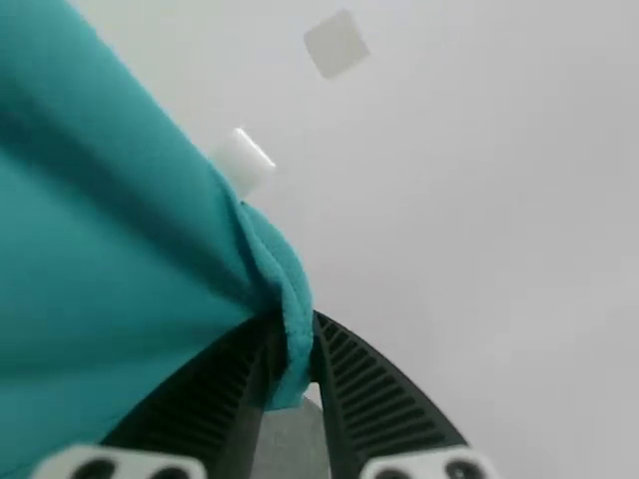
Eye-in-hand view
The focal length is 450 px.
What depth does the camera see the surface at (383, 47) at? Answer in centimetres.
about 48.0 centimetres
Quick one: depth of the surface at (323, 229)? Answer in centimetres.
about 52.6 centimetres
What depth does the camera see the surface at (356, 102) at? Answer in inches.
about 19.4 inches
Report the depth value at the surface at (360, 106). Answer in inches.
about 19.4 inches
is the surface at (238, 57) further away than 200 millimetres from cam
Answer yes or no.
yes
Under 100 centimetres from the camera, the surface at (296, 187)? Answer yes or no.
yes
